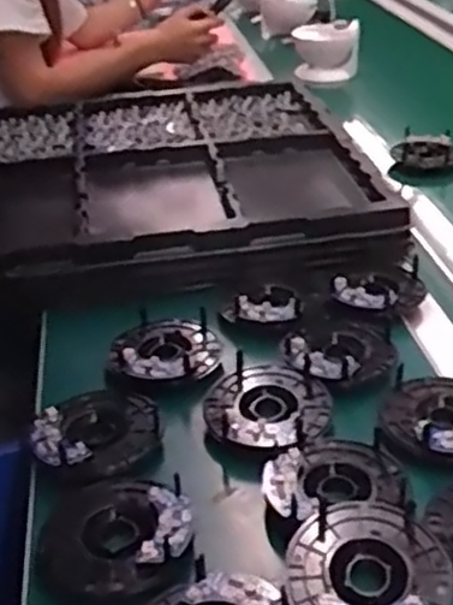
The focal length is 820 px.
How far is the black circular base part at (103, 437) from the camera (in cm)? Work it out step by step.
Endpoints: (29, 437), (161, 437)
Real size ≈ 10.3 cm
Size in the image = 161 - 29 = 132 px
Depth = focal length × real size / size in the image = 820 × 10.3 / 132 = 64.0 cm
